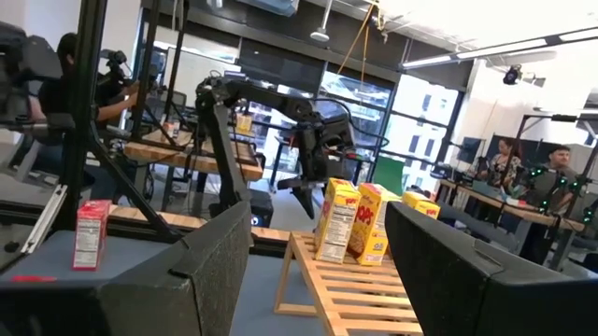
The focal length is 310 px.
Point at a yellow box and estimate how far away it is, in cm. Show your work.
Position in the image: (422, 202)
Edge pixels: (403, 194), (438, 211)
Size in the image = sqrt((438 - 403)**2 + (211 - 194)**2) = 39 px
Actual size ~ 7.0 cm
Distance from the camera = focal length * actual size / size in the image = 310 * 7.0 / 39 = 55.6 cm
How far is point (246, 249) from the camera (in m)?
0.098
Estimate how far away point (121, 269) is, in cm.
61.2
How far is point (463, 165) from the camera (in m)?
4.080
